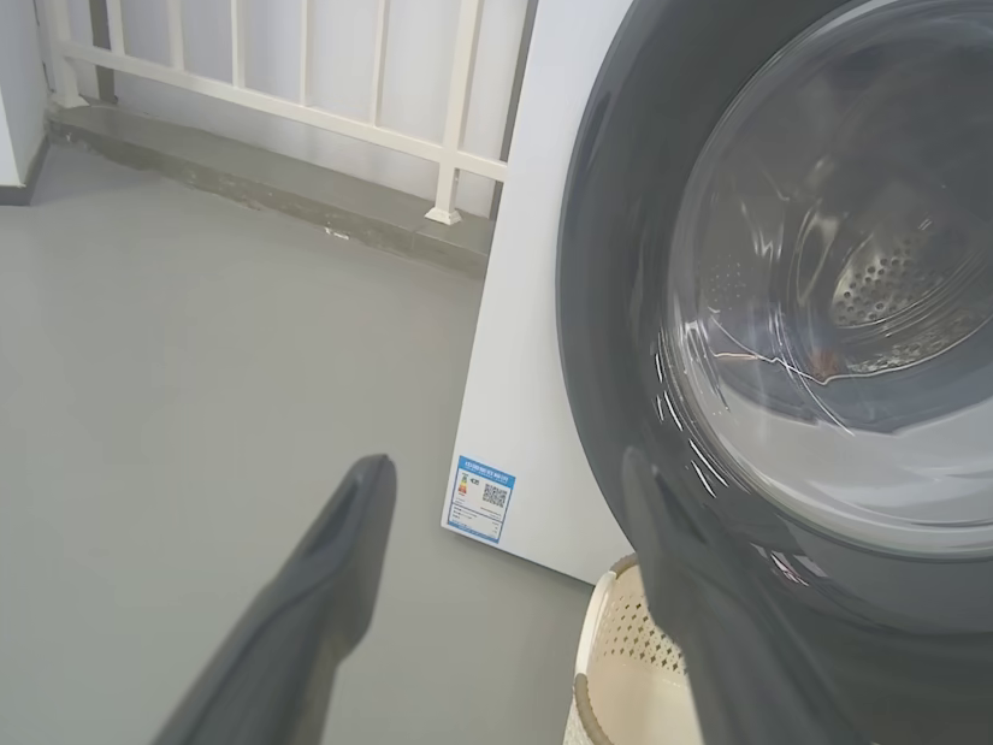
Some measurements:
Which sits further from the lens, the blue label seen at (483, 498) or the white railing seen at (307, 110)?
the white railing
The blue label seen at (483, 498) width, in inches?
2.6 inches
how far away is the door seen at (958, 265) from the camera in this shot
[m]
0.434 metres
